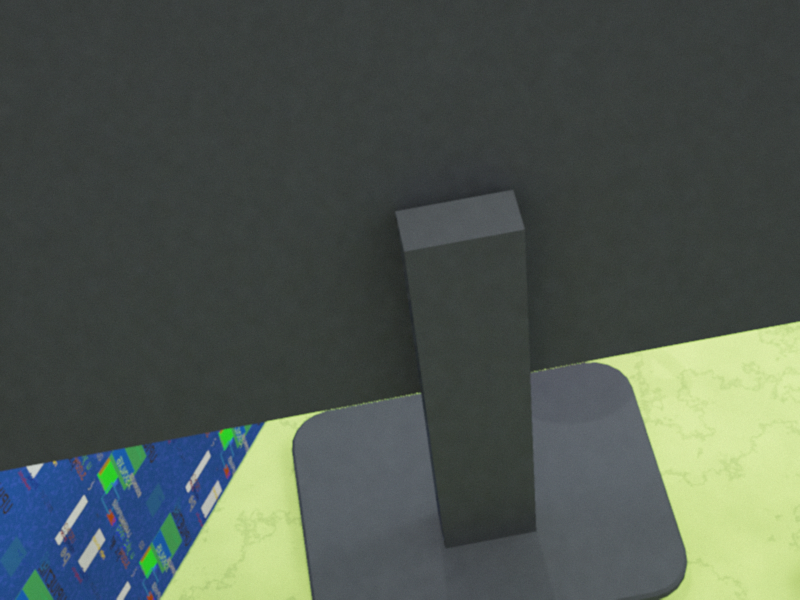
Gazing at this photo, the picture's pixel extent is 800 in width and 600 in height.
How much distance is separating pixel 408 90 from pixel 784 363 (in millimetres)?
422

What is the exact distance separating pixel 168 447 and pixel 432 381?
68.7cm

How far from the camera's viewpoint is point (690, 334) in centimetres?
77.3

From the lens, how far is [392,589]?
2.756 ft

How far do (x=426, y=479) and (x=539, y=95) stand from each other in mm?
333

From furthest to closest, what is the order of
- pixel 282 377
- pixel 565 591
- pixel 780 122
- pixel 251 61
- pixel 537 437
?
1. pixel 537 437
2. pixel 565 591
3. pixel 282 377
4. pixel 780 122
5. pixel 251 61

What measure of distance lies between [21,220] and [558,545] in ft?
1.257

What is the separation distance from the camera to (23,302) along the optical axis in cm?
66.9

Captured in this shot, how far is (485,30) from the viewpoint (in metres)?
0.589

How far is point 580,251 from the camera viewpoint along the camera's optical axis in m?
0.706

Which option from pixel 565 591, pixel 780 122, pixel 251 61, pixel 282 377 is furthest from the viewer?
pixel 565 591

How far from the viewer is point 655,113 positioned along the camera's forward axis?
64.1cm

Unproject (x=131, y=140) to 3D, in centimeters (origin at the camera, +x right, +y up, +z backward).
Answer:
(-11.2, 6.7, -60.3)

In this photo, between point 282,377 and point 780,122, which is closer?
point 780,122

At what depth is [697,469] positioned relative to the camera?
0.883 m

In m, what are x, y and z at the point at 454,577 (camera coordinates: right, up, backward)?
(0.032, -0.162, -0.841)

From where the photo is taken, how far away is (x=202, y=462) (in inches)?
56.68

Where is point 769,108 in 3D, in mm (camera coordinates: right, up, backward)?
(167, 86, -650)

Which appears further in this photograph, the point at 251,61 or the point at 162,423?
the point at 162,423

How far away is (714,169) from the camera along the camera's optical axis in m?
0.676

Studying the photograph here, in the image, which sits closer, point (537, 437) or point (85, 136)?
point (85, 136)

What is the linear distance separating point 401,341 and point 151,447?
64.5 cm

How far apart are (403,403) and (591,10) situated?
38.8 cm
